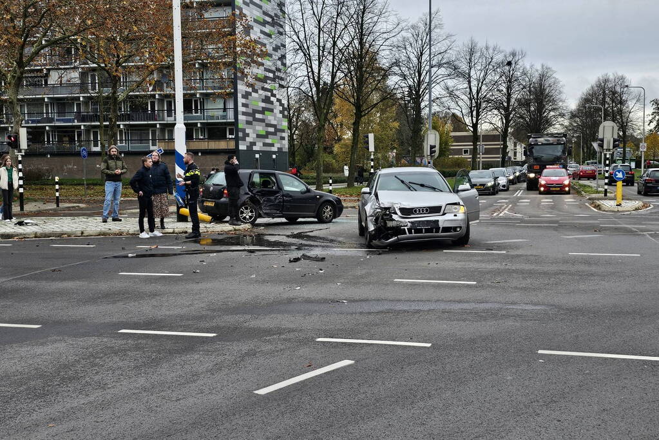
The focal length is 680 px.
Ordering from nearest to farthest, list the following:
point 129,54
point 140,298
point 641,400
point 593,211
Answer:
point 641,400 < point 140,298 < point 593,211 < point 129,54

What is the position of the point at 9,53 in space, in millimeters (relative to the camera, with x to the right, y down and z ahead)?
(-13870, -7200, 29500)

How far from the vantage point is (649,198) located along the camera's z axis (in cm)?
3288

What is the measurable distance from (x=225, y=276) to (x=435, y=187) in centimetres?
532

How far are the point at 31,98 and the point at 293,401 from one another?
242 feet

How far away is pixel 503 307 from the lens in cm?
732

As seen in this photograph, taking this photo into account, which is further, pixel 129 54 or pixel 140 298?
pixel 129 54

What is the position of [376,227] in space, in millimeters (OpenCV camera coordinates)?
(877, 132, 12703)

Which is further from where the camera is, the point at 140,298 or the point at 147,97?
the point at 147,97

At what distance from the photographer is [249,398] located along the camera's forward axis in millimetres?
4488

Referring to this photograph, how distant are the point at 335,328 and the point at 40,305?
371 centimetres

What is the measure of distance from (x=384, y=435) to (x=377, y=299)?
4081mm

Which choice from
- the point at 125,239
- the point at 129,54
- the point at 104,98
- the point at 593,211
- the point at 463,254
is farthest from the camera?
the point at 104,98

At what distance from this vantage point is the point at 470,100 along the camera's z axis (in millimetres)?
69875

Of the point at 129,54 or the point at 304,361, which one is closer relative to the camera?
the point at 304,361

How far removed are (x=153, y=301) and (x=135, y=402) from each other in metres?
3.69

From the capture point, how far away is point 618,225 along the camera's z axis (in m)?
17.6

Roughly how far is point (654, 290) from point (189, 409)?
245 inches

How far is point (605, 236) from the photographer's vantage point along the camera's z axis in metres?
14.9

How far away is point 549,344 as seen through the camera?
18.9ft

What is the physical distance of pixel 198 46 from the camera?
35000 mm

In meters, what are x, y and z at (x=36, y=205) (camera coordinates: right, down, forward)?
(-11.98, -0.61, 27.84)

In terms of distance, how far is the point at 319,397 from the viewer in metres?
4.48
